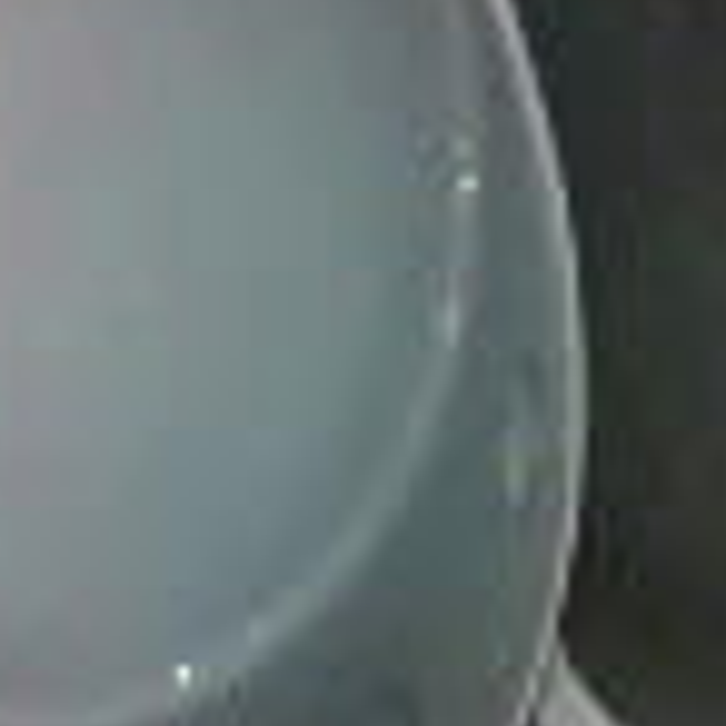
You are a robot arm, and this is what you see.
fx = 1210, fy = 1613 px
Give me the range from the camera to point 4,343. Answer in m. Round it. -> It's roughly 0.14 meters from the lens.
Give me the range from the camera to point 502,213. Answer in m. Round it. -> It's roughly 0.13 meters from the lens.
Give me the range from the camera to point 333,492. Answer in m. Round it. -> It's roughly 0.15 meters from the lens.
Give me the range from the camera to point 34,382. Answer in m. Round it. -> It's roughly 0.14 meters from the lens.
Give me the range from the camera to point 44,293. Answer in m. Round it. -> It's roughly 0.14 meters from the lens.
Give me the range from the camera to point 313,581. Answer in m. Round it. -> It's roughly 0.15 meters from the lens.
